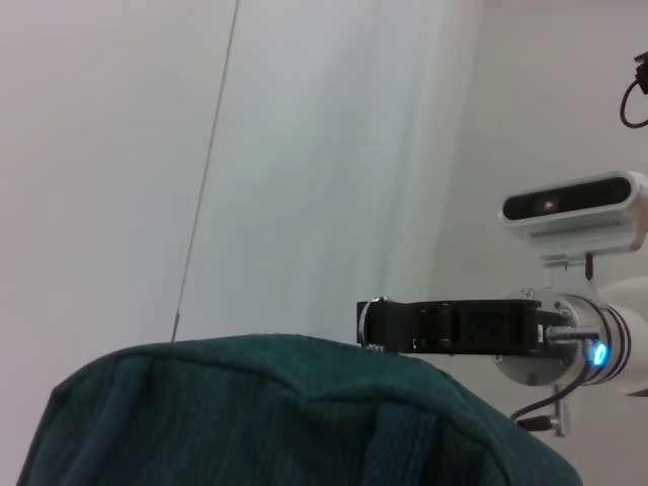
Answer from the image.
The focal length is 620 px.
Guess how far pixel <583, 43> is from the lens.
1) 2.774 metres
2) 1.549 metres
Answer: 2) 1.549 metres
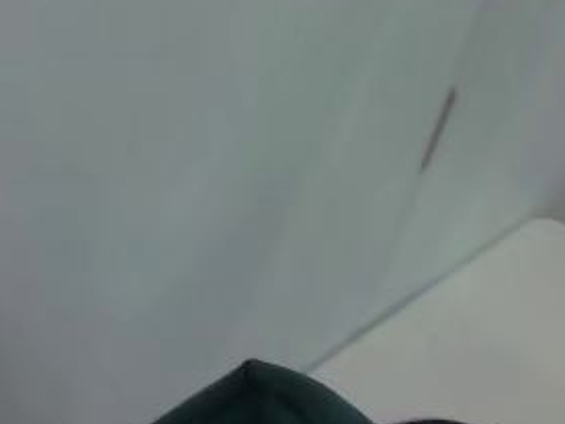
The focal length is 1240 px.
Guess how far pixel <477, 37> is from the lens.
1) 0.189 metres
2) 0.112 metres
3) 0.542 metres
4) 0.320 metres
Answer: 3) 0.542 metres
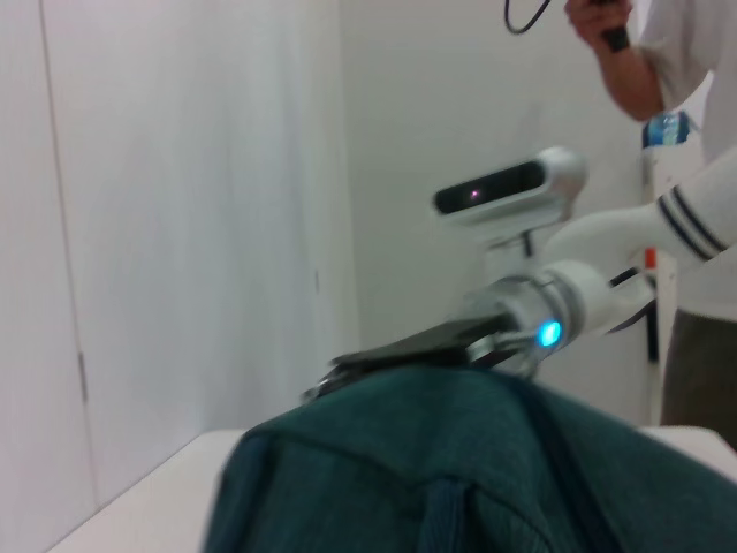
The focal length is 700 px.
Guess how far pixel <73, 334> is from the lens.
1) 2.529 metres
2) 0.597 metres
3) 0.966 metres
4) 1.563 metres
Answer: 2) 0.597 metres
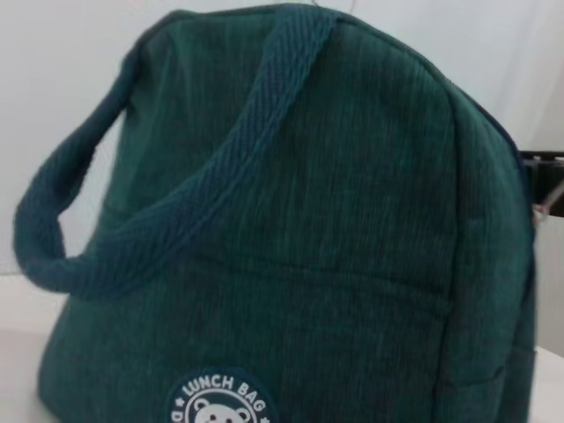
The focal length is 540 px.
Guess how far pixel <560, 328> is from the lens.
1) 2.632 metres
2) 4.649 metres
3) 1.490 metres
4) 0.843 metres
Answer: 3) 1.490 metres
